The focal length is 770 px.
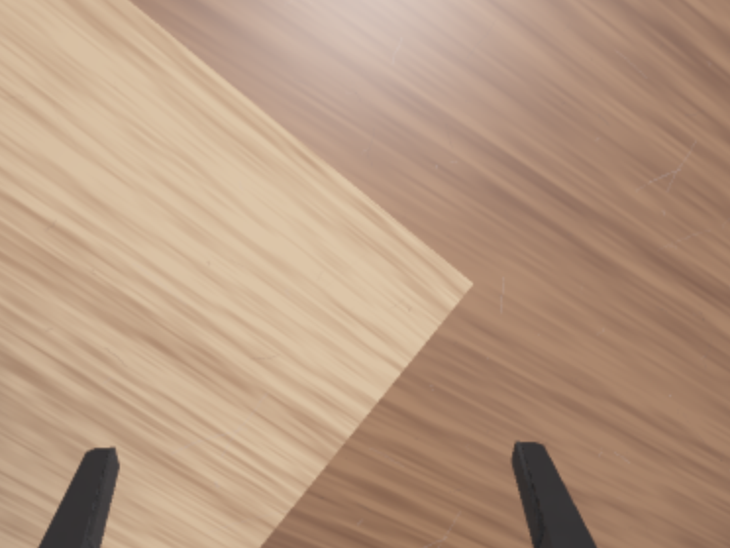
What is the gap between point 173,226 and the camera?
33.1cm

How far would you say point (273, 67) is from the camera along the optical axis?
12.83 inches

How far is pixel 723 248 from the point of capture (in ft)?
1.36

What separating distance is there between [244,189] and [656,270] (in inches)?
8.67

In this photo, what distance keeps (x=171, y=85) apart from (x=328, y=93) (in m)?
0.07

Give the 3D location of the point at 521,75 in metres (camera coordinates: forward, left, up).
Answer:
(0.358, -0.072, 0.092)

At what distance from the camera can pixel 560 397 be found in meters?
0.41

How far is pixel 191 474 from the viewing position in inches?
14.37

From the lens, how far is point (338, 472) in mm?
388

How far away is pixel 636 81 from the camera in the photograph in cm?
37.6

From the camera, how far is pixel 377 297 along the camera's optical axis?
14.46 inches

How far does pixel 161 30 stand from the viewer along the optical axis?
30.8 cm

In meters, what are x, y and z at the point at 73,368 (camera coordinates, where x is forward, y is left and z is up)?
(0.336, 0.130, -0.042)

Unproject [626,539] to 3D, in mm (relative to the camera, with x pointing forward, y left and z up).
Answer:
(452, -149, -151)
